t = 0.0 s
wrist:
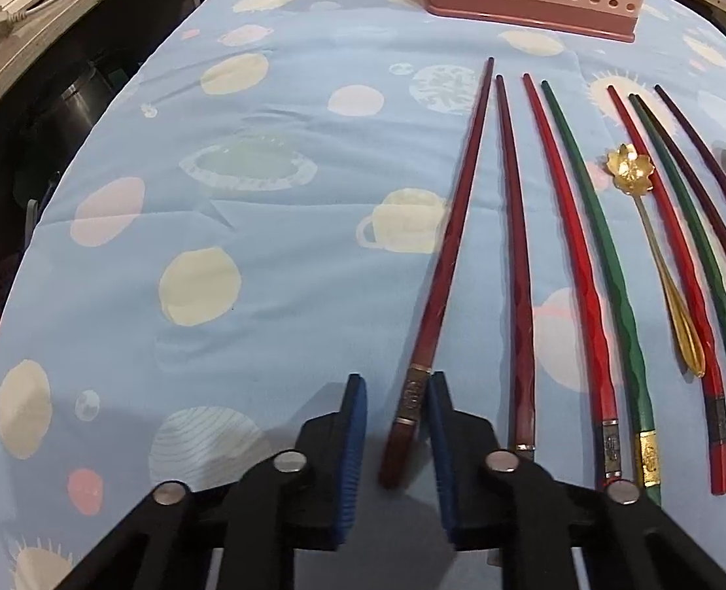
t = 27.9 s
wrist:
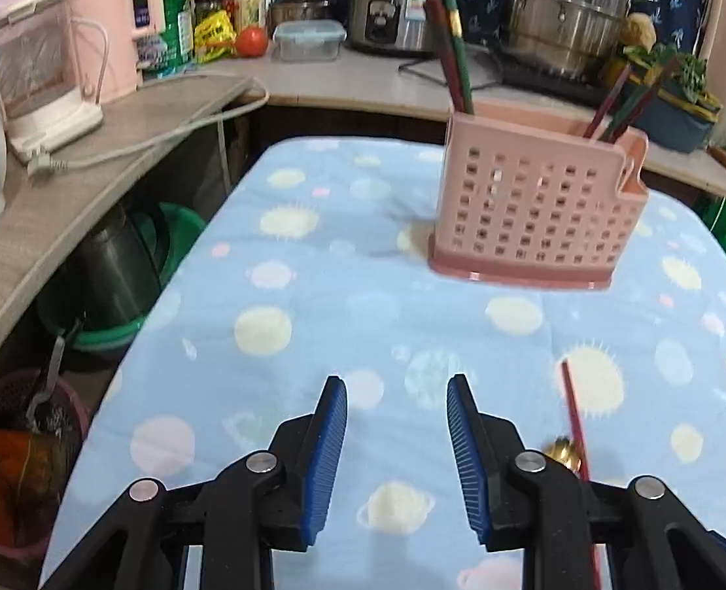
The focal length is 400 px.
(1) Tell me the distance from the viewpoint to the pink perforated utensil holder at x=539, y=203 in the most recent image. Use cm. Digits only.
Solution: 29.0
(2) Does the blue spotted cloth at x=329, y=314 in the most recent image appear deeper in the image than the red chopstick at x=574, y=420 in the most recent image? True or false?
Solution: true
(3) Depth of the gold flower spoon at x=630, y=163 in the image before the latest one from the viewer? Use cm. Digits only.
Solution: 16.1
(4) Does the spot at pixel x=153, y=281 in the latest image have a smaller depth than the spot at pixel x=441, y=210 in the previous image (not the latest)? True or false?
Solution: false
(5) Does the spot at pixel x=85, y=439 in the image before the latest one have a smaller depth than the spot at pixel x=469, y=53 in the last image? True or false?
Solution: true
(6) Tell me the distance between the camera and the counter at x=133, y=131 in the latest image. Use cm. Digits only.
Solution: 42.2
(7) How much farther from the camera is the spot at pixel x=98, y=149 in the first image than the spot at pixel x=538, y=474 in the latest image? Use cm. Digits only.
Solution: 13.1
